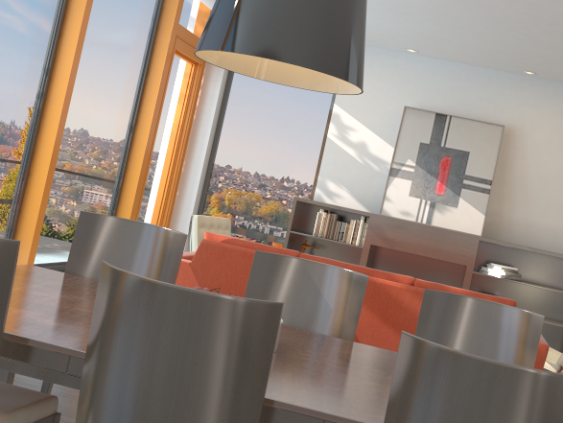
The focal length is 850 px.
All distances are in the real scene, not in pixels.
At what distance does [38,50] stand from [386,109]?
4.42 m

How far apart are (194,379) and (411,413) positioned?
511 millimetres

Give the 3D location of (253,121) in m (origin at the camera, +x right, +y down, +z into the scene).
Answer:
(-0.34, -1.13, 10.65)

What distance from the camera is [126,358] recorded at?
2.06m

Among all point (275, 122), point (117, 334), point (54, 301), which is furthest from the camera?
point (275, 122)

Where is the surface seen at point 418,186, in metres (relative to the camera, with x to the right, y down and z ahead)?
(1.60, -0.29, 9.80)

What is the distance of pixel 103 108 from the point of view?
860 centimetres

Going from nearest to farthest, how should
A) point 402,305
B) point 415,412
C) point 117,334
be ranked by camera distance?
point 415,412 < point 117,334 < point 402,305

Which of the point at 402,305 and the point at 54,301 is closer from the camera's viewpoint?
the point at 54,301

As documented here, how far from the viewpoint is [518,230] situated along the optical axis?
983 centimetres

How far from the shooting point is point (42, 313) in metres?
2.68

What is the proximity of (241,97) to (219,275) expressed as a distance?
5.42 metres

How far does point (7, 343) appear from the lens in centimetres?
236

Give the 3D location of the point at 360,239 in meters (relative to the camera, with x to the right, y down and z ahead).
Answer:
(0.89, 0.32, 9.62)

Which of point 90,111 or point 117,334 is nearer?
point 117,334

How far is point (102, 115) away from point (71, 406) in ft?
15.9

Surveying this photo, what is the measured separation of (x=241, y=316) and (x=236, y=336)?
0.16ft

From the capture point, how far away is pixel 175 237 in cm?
361

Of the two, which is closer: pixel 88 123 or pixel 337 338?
pixel 337 338

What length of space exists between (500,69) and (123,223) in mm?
7136

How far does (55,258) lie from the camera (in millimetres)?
8352

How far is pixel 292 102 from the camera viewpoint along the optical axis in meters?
10.5

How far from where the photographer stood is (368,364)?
9.48 ft
